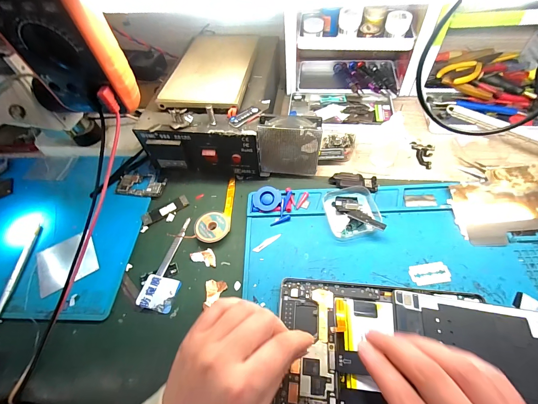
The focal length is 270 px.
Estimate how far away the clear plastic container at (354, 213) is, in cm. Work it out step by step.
Endpoints: (326, 217), (377, 205)
Actual span ≈ 6.7 cm
Span in the image = sqrt((377 - 326)^2 + (217 - 205)^2) = 52 px
Depth = focal length * actual span / span in the image = 270 * 6.7 / 52 = 34.8 cm
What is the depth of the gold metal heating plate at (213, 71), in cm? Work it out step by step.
Endpoints: (158, 106), (258, 37)
Actual span ≈ 17.8 cm
Span in the image = sqrt((258 - 158)^2 + (106 - 37)^2) = 121 px
Depth = focal length * actual span / span in the image = 270 * 17.8 / 121 = 39.7 cm
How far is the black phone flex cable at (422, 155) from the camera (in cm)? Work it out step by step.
Endpoints: (427, 144), (427, 169)
Actual span ≈ 3.8 cm
Span in the image = 169 - 144 = 25 px
Depth = focal length * actual span / span in the image = 270 * 3.8 / 25 = 41.0 cm
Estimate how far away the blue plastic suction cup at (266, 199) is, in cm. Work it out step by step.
Endpoints: (251, 199), (281, 199)
Actual span ≈ 4.0 cm
Span in the image = 281 - 251 = 30 px
Depth = focal length * actual span / span in the image = 270 * 4.0 / 30 = 36.0 cm
